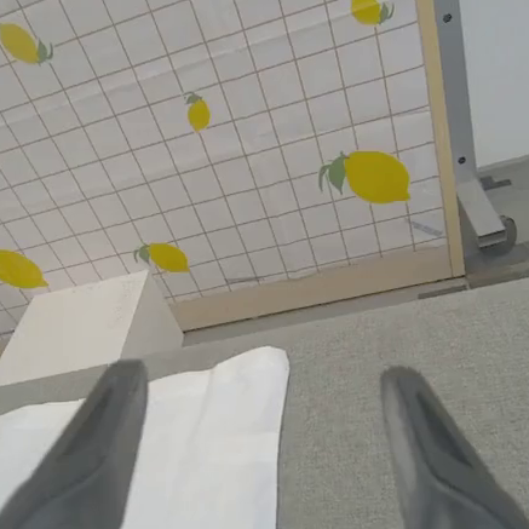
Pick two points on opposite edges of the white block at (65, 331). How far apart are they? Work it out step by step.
True span ≈ 25.7 cm
Endpoints: (7, 344), (169, 308)
Apparent span = √((169 − 7)² + (344 − 308)²) = 166 px
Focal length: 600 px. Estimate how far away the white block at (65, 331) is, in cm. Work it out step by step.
Depth = focal length × true span / apparent span = 600 × 25.7 / 166 = 92.9 cm
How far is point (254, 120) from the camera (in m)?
0.772
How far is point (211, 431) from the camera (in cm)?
33.8
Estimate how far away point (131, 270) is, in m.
0.954
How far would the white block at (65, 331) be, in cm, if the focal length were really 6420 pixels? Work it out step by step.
Depth = focal length × true span / apparent span = 6420 × 25.7 / 166 = 993.9 cm
